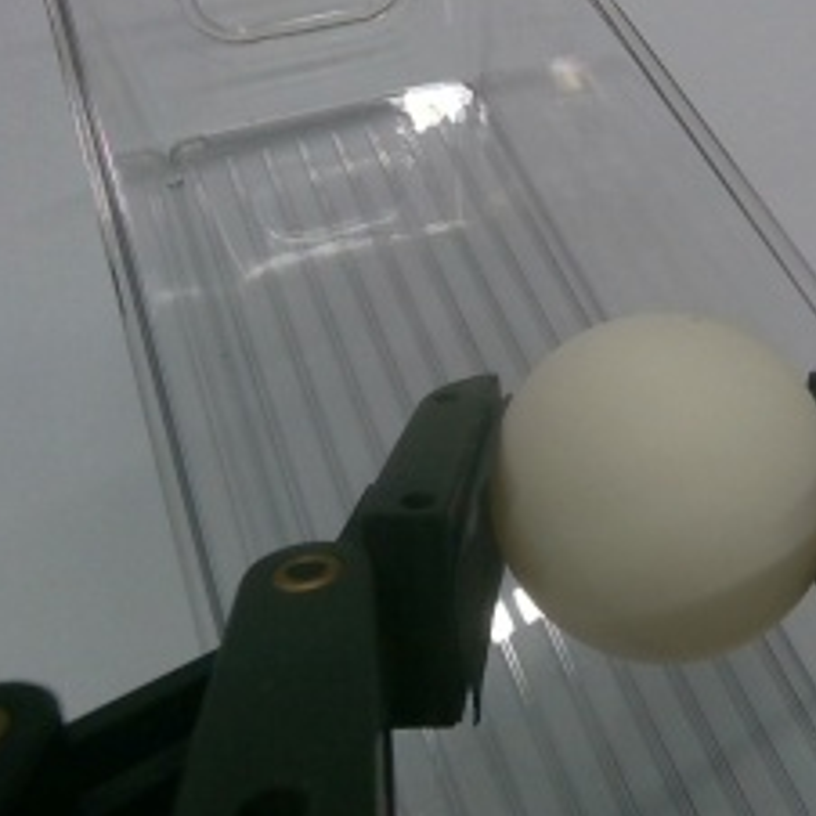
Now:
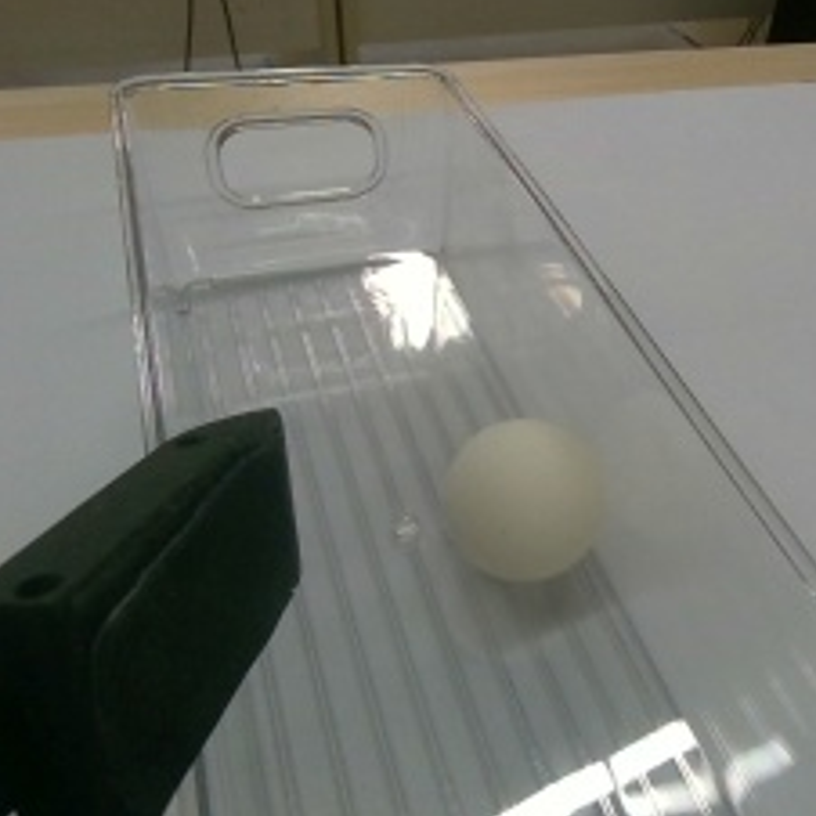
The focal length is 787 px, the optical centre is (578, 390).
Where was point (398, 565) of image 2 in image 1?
hidden
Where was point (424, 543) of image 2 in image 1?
hidden
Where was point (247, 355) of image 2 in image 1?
[261, 238]
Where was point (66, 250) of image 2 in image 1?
[20, 105]
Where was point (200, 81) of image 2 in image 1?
out of view
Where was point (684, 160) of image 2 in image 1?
out of view
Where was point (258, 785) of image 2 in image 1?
hidden
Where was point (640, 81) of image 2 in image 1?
out of view
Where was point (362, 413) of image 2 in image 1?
[409, 308]
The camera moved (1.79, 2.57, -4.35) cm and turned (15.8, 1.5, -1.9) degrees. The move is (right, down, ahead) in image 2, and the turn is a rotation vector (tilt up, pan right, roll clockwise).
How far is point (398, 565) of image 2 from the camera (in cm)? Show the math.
Same point in image 1: hidden, so can't triangulate
Depth ≈ 20.8 cm
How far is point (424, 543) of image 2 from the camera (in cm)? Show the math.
Same point in image 1: hidden, so can't triangulate
Depth ≈ 21.4 cm
